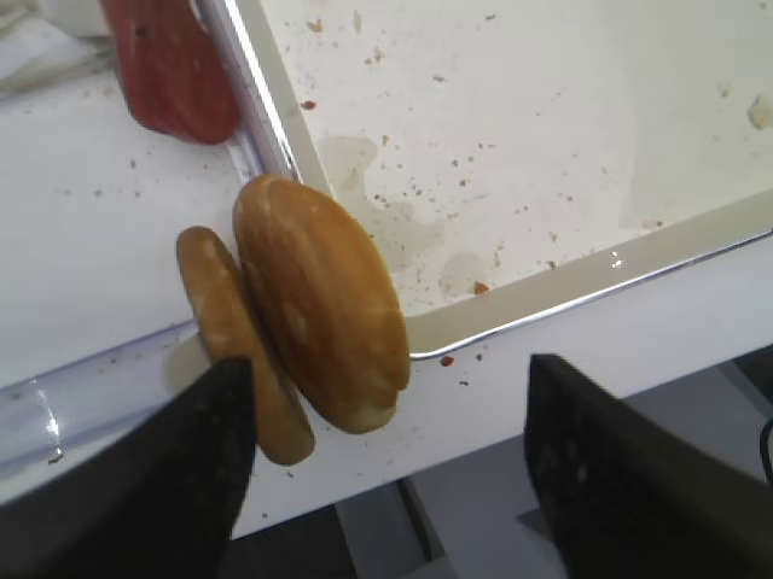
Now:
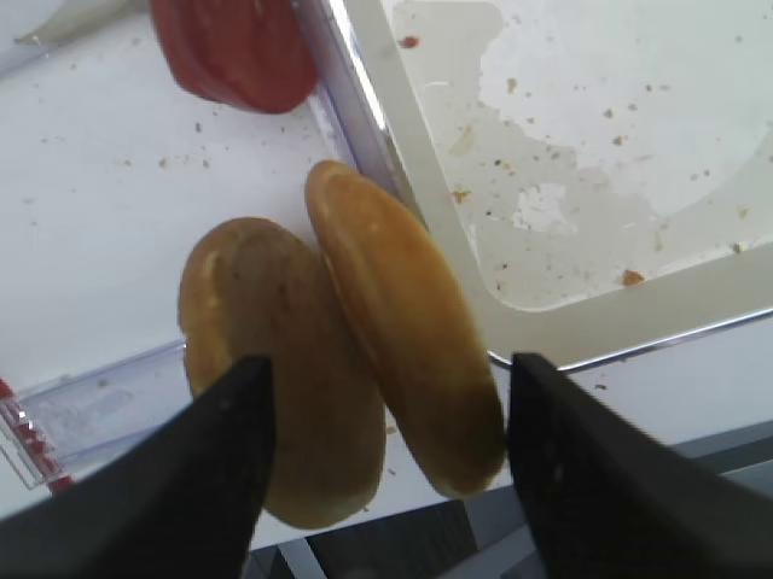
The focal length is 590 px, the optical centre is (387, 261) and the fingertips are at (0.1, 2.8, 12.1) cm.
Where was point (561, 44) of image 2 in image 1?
[418, 112]
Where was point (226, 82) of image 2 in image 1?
[173, 113]
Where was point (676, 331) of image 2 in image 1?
[515, 319]
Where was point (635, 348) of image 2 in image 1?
[489, 332]
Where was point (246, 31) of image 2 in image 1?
[190, 81]
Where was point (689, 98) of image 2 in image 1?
[508, 154]
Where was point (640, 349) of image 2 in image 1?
[490, 333]
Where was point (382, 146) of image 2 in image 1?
[289, 175]
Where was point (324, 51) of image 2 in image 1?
[244, 107]
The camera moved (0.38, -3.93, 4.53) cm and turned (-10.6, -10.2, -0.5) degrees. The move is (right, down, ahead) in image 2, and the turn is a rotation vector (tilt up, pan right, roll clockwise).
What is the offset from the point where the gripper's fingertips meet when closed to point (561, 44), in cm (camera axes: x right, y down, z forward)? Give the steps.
Same point in image 1: (418, 112)
Lens distortion: small
Without the rotation = (418, 112) rotated by (10.6, 10.2, 0.5) degrees = (534, -17)
Shift in y = -17 - 44 = -61 px
Pixels from centre = -17 - 261 = -278 px
Depth = (focal length * move down - pixels from centre * move ahead) / shift = (590 * (-3.93) - (-278) * 4.53) / (-61) = (-2318.7 - (-1259.34)) / (-61) = -1059.36 / (-61) = 17.4 cm
Right of the camera = (x - centre x) * depth / focal length = (561 - 387) * 17.4 / 590 = 5.1 cm
Down from the camera = (y - centre y) * depth / focal length = (44 - 261) * 17.4 / 590 = -6.4 cm
Offset = (right, down, depth) - fingertips = (5.1, -6.4, 17.4) - (0.1, 2.8, 12.1) = (5.0, -9.2, 5.3) cm
Is that point where the fingertips would close? no
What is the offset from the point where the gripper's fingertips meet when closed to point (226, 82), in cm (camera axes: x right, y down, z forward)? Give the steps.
Same point in image 1: (173, 113)
Lens distortion: small
Without the rotation = (173, 113) rotated by (10.6, 10.2, 0.5) degrees = (278, -1)
Shift in y = -1 - 82 = -83 px
Pixels from centre = -1 - 261 = -262 px
Depth = (focal length * move down - pixels from centre * move ahead) / shift = (590 * (-3.93) - (-262) * 4.53) / (-83) = (-2318.7 - (-1186.86)) / (-83) = -1131.84 / (-83) = 13.6 cm
Right of the camera = (x - centre x) * depth / focal length = (226 - 387) * 13.6 / 590 = -3.7 cm
Down from the camera = (y - centre y) * depth / focal length = (82 - 261) * 13.6 / 590 = -4.1 cm
Offset = (right, down, depth) - fingertips = (-3.7, -4.1, 13.6) - (0.1, 2.8, 12.1) = (-3.8, -6.9, 1.5) cm
Is that point where the fingertips would close? no
